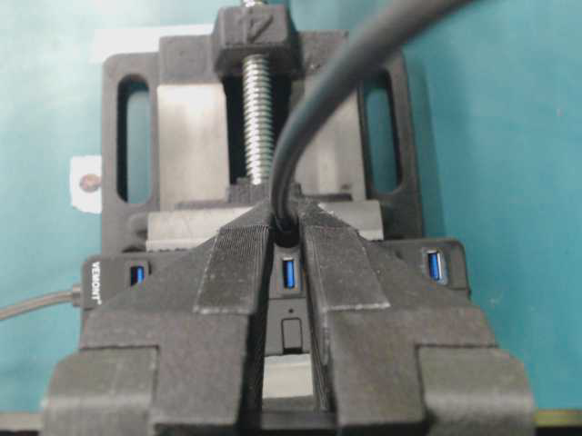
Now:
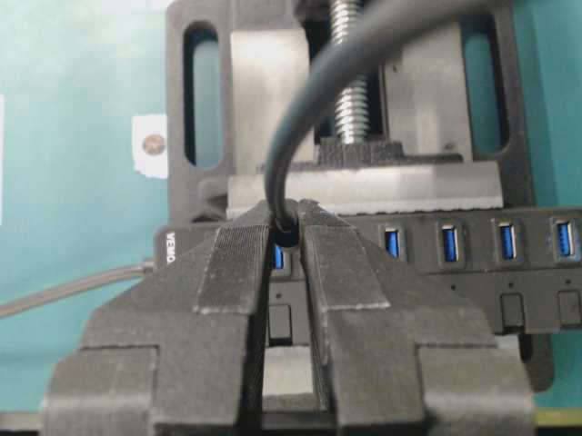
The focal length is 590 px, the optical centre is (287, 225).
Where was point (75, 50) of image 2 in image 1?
[20, 97]
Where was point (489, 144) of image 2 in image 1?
[386, 184]
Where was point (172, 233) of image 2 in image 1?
[97, 263]
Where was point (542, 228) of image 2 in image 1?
[415, 257]
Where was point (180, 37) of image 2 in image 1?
[115, 88]
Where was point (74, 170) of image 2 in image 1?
[15, 205]
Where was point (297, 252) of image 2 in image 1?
hidden
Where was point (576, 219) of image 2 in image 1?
[444, 249]
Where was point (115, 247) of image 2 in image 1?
[51, 275]
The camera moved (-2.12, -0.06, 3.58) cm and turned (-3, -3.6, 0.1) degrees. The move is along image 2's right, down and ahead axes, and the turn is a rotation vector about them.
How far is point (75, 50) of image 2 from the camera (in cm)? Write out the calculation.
In image 1: (20, 97)
Lens distortion: small
Without the rotation = (20, 97) rotated by (3, 3.6, -0.1) degrees = (60, 68)
Disparity in y = 68 - 50 = 18 px
Pixels from centre = 68 - 225 = -157 px
Depth = (focal length · move down - pixels from centre · move ahead) / disparity = (590 · (-0.06) - (-157) · 3.58) / 18 = (-35.4 - (-562.06)) / 18 = 526.66 / 18 = 29.3 cm
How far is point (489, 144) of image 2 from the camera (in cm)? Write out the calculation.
In image 1: (386, 184)
Lens distortion: small
Without the rotation = (386, 184) rotated by (3, 3.6, -0.1) degrees = (425, 152)
Disparity in x = 425 - 489 = -64 px
Pixels from centre = 425 - 287 = 138 px
Depth = (focal length · move right - pixels from centre · move ahead) / disparity = (590 · (-2.12) - 138 · 3.58) / (-64) = (-1250.8 - 494.04) / (-64) = -1744.84 / (-64) = 27.3 cm
